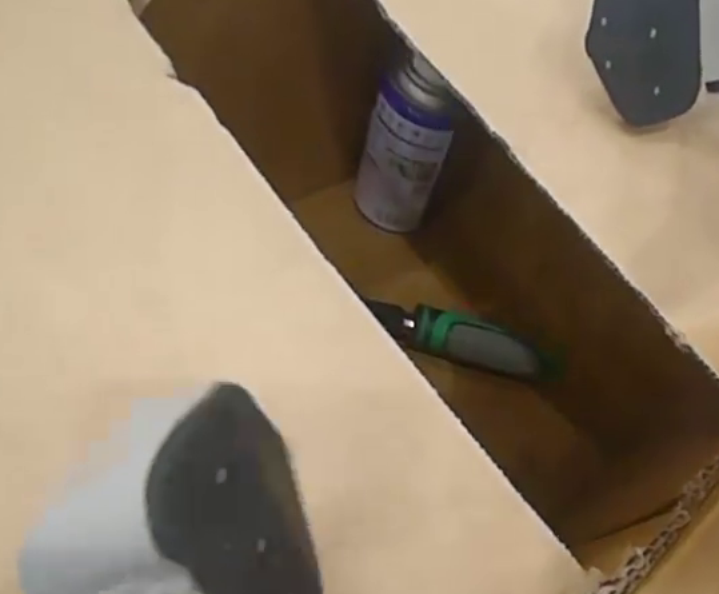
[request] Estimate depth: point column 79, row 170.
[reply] roughly 17.2 cm
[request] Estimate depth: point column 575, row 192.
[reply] roughly 20.5 cm
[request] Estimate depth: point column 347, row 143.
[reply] roughly 35.6 cm
